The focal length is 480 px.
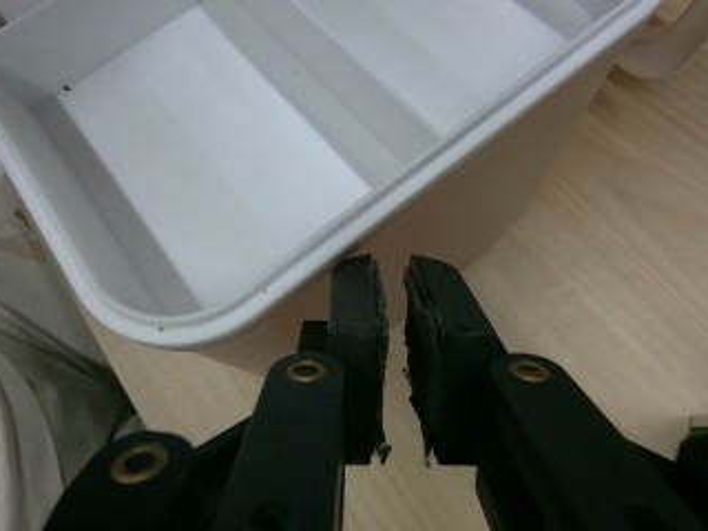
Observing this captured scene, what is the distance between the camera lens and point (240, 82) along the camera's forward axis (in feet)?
0.47

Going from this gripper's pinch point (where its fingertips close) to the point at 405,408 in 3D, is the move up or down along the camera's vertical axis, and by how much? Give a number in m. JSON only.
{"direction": "down", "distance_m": 0.054}

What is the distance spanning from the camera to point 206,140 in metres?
0.14

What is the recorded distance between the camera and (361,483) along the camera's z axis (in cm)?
20.0

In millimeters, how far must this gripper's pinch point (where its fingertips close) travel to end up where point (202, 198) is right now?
61

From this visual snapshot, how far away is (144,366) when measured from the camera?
0.22 meters

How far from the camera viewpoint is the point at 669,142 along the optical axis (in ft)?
0.79

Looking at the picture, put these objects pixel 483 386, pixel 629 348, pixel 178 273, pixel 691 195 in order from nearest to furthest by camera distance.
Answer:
pixel 483 386 → pixel 178 273 → pixel 629 348 → pixel 691 195

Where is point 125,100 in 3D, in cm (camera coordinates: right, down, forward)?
(-7.0, -5.1, 14.6)

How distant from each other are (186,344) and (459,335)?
0.174 ft

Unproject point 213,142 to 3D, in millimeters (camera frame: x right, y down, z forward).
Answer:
(-41, -36, 139)

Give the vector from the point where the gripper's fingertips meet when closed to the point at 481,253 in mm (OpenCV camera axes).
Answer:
(53, -14, 117)

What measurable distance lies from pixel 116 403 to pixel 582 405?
0.35 meters

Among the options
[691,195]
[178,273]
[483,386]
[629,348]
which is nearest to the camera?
[483,386]

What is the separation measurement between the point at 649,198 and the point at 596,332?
74mm

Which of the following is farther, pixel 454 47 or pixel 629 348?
pixel 629 348

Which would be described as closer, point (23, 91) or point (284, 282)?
point (284, 282)

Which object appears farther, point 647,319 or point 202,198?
point 647,319

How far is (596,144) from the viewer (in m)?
0.24

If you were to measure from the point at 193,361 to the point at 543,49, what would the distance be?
0.19 metres

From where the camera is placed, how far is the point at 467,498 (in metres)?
0.20

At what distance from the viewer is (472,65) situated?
0.14 metres

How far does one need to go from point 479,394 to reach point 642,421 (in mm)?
165

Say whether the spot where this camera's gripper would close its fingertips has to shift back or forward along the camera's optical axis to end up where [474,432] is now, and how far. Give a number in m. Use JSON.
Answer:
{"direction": "back", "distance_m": 0.034}

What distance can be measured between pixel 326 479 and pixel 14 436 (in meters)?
0.29

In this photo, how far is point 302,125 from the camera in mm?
139

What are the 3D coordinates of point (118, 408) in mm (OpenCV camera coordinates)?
(-167, 101, 336)
